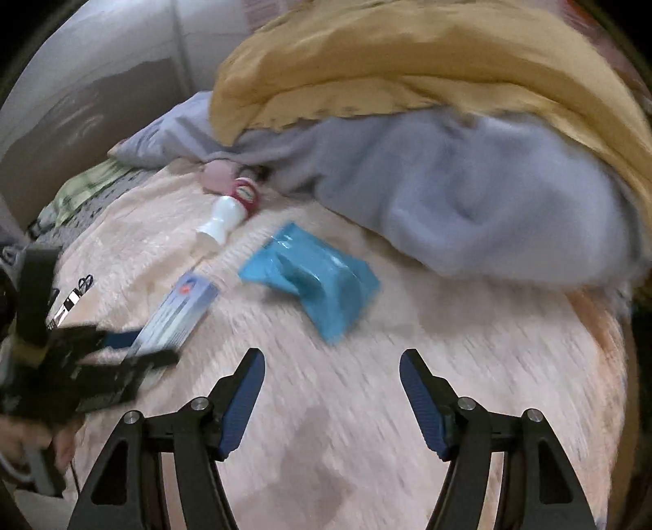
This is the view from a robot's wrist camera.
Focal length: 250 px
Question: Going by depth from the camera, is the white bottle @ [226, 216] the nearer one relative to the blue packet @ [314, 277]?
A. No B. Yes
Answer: A

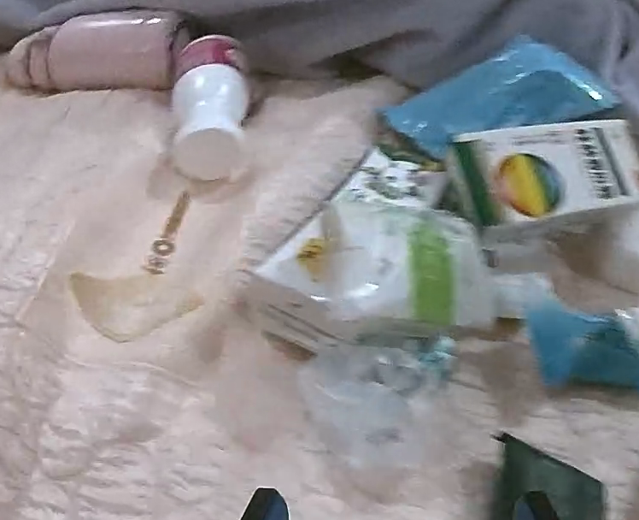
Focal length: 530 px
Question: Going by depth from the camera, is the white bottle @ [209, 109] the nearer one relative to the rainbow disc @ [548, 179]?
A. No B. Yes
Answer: A

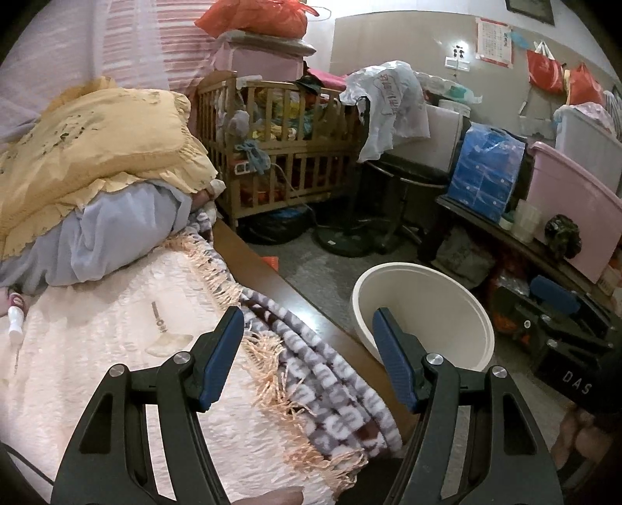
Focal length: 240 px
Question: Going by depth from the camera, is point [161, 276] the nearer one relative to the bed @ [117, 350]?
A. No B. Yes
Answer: A

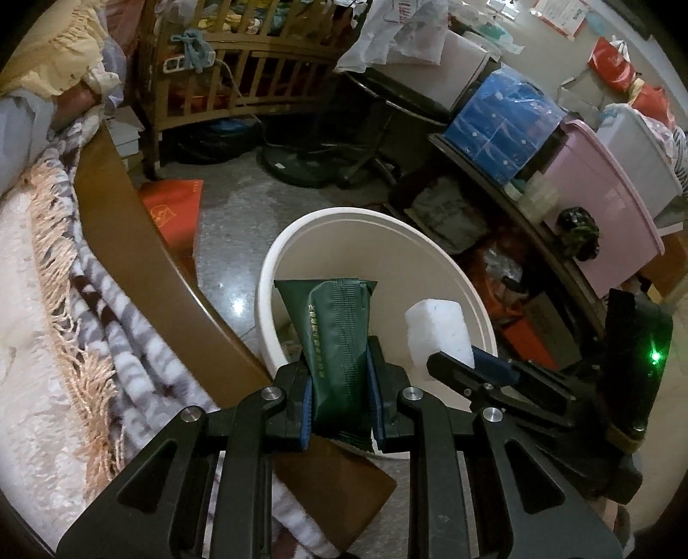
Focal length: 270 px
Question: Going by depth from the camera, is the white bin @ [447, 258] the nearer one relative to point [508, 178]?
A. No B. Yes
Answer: B

